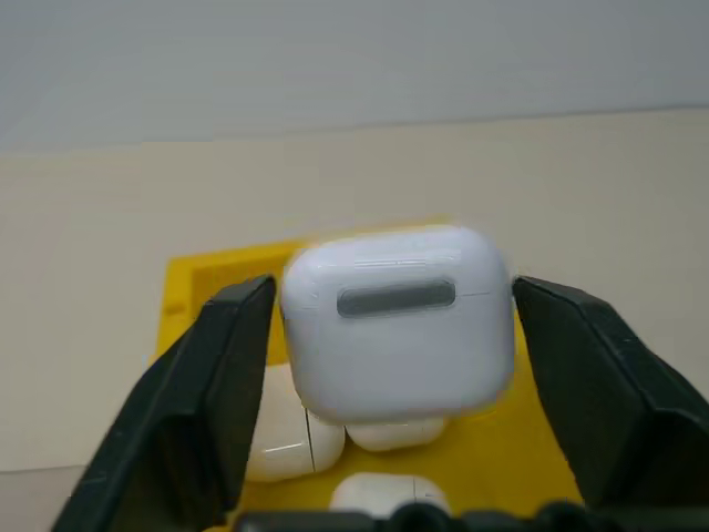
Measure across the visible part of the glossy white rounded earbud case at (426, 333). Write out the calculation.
Real size: about 4.8 cm
Edge pixels: (289, 352), (513, 322)
Size in pixels = sqrt((513 - 289)^2 + (352 - 322)^2) = 226 px
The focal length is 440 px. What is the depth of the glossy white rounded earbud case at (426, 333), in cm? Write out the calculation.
Distance from the camera = focal length * real size / size in pixels = 440 * 4.8 / 226 = 9.3 cm
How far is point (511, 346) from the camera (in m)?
0.09
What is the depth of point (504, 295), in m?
0.09
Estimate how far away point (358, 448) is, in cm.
17.8
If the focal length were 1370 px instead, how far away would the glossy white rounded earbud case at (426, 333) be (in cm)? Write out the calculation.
Distance from the camera = focal length * real size / size in pixels = 1370 * 4.8 / 226 = 29.1 cm
